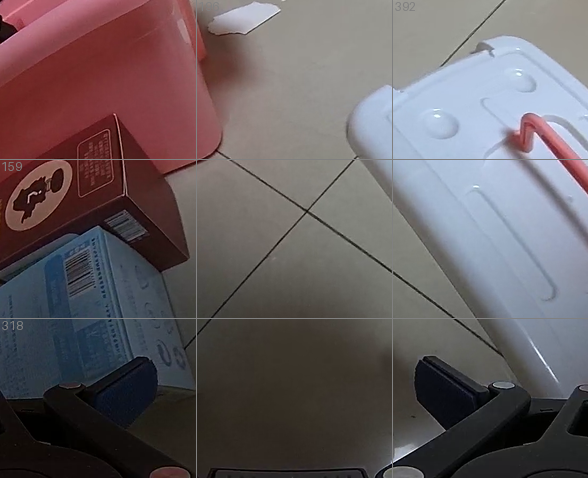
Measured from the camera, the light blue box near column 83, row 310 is 6.4 inches away.
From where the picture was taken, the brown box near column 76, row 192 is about 7.1 inches away.
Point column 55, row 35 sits 5.1 inches from the camera.
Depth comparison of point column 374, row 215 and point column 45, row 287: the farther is point column 374, row 215.
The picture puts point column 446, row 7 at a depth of 12.6 inches.
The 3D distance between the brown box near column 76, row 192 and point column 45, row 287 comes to 2.0 inches.
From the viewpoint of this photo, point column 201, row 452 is 7.8 inches away.
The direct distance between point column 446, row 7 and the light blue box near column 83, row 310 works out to 15.3 inches.
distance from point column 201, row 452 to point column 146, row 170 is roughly 6.5 inches
